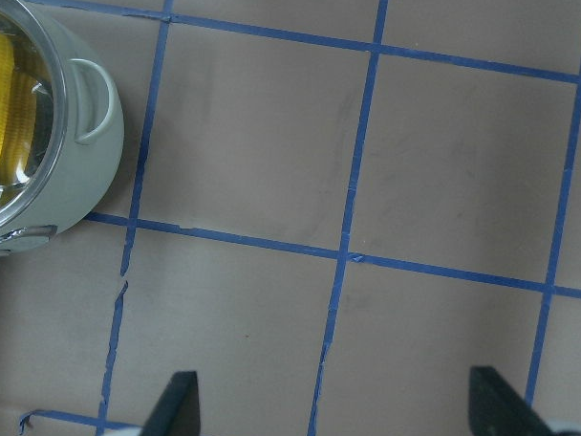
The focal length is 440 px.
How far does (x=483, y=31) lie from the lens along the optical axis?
490 mm

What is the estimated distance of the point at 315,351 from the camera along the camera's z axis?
0.50 metres

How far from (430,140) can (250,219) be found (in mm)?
221

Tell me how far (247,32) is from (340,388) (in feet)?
1.37

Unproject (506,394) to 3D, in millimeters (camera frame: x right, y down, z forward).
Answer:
(61, 50, 123)

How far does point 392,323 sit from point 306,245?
132mm

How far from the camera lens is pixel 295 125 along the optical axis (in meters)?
0.50

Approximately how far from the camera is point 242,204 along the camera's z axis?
1.657 ft

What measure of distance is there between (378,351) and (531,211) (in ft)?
0.76

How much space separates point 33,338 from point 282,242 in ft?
1.02

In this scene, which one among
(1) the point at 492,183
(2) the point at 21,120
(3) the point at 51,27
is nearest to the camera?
(3) the point at 51,27

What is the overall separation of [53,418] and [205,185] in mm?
325

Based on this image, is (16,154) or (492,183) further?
(492,183)

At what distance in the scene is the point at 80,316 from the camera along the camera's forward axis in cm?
51.5

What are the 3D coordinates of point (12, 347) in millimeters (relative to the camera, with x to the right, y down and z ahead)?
(-323, 151, 519)

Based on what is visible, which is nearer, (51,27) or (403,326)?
(51,27)

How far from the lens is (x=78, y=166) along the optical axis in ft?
1.32

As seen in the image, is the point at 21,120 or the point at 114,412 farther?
the point at 114,412

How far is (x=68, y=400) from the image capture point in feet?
1.70

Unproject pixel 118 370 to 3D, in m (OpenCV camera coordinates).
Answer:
(-0.199, 0.176, 0.514)

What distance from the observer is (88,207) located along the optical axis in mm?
467

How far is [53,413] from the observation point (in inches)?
20.40

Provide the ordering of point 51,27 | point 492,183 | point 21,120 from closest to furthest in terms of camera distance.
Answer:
point 51,27 → point 21,120 → point 492,183
